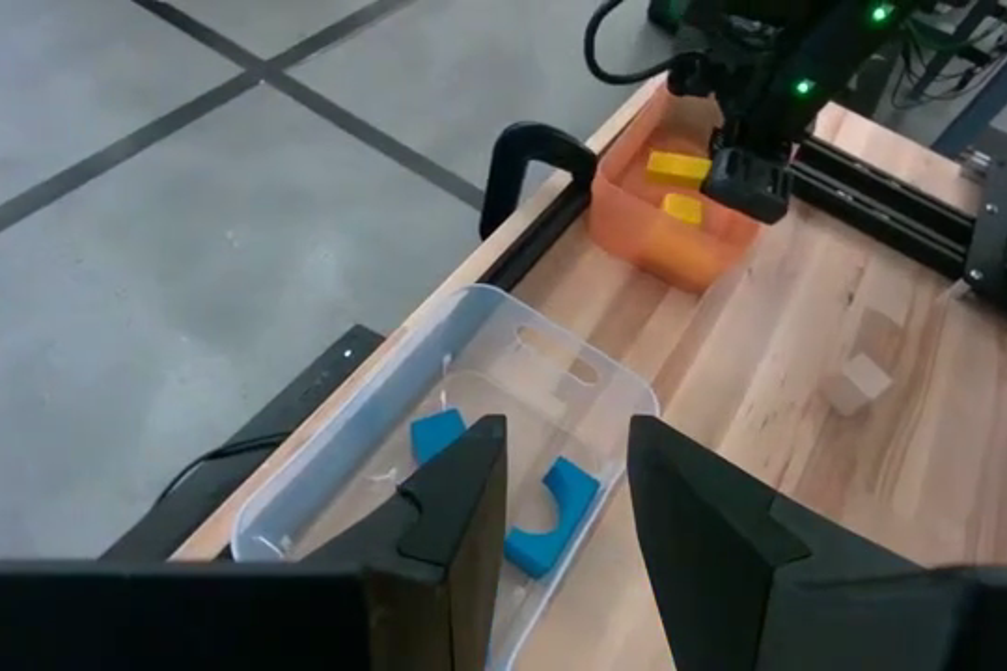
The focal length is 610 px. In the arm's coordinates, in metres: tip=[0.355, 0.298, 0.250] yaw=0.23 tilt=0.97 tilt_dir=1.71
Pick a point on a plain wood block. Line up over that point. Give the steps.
Plain wood block: at (860, 383)
Going straight down, the gripper lands at: (477, 658)
Offset right in the picture: about 0.260 m
Offset up in the picture: about 0.173 m
Picture right, in the arm's axes = (cos(yaw), sin(yaw)) = (cos(0.23), sin(0.23)) = (0.974, 0.228)
Picture up, in the arm's axes = (-sin(yaw), cos(yaw)) = (-0.228, 0.974)
Move = offset right * picture right + offset up * picture up = 0.260 * (0.974, 0.228) + 0.173 * (-0.228, 0.974) = (0.214, 0.228) m
New position = tip + move = (0.355, 0.298) + (0.214, 0.228) = (0.569, 0.526) m
Length of the move = sqrt(0.214^2 + 0.228^2) = 0.313 m
Lined up already (within 0.02 m)? 0.313 >= 0.02, so no
